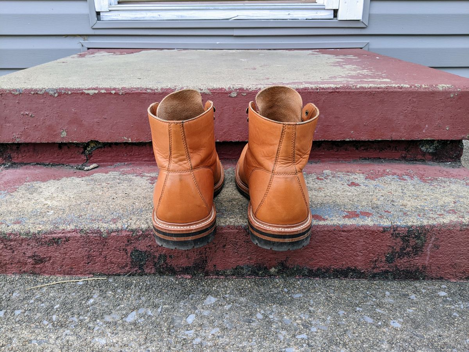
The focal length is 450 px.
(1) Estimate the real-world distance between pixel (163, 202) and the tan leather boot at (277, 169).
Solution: That's roughly 16.5cm.
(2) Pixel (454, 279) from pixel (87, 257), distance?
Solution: 57.1cm
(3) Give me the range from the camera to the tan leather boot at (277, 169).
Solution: It's about 63.0cm away.
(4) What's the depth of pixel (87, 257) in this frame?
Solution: Its depth is about 68.9cm.
